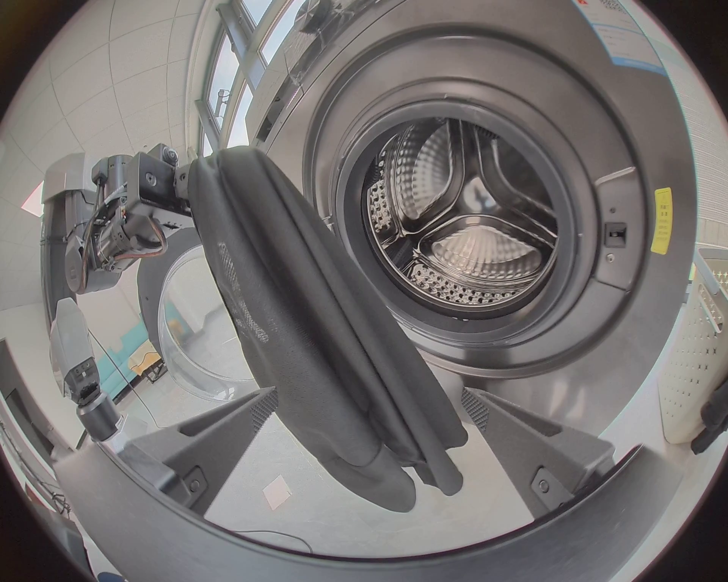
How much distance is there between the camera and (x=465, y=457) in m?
0.350

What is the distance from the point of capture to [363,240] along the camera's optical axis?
35.6 cm

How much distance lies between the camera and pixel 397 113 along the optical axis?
156 mm

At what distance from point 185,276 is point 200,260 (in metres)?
0.049

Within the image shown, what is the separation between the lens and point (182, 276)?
0.955ft

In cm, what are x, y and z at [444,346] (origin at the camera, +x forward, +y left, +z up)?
(31.2, -13.5, -9.4)

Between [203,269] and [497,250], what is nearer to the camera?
[203,269]

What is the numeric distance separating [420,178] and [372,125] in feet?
1.110

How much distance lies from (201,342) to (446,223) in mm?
653

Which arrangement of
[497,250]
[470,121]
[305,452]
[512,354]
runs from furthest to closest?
[305,452] → [497,250] → [512,354] → [470,121]

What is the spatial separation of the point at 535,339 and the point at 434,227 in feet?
1.340

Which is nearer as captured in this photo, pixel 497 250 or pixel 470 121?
pixel 470 121

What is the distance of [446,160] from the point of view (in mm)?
398

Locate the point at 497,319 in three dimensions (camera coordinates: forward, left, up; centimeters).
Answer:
(26.5, -20.1, -4.4)

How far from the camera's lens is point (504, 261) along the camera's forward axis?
0.426 metres

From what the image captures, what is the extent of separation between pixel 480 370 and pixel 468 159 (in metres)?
0.432

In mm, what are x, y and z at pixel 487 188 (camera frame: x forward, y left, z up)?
(366, -272, 227)

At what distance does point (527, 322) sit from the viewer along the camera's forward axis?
19.2 cm

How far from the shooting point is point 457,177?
398 mm

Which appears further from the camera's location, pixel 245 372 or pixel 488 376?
pixel 245 372

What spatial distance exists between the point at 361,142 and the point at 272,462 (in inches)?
34.26

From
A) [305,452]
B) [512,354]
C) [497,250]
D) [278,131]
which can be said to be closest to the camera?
[512,354]

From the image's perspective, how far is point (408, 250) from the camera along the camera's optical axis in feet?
1.852
